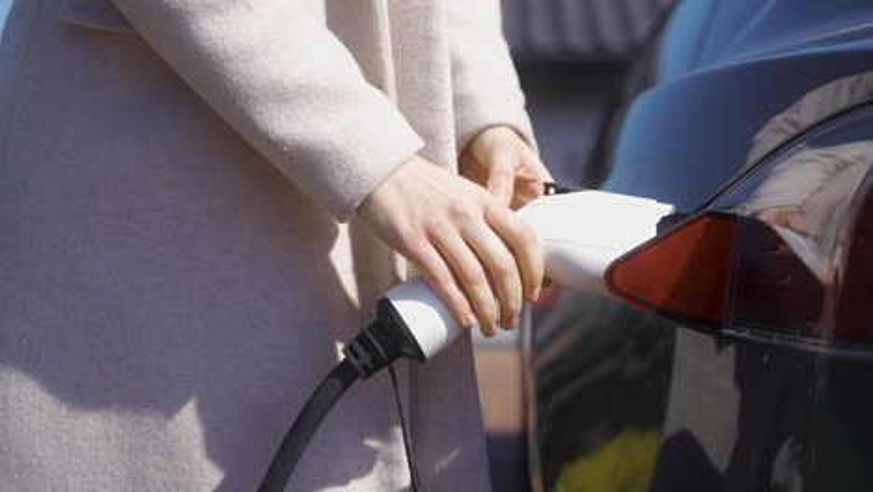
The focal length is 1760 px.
<question>how far pixel column 629, row 284 from the white charging connector seen at column 566, row 254</question>
<answer>72 mm</answer>
<question>Tell me how far into the scene the white charging connector seen at column 566, row 254 sits, measured from the camera.</question>
<answer>1205 mm</answer>
<question>Please tell me the depth of pixel column 629, row 284 as seen from the camera.</question>
<answer>1145 mm</answer>
<question>Tell me how far it is between pixel column 422, row 224 and pixel column 775, row 287.</question>
<answer>233 mm</answer>
<question>distance from camera to pixel column 775, row 287?</question>
<answer>1086 mm</answer>
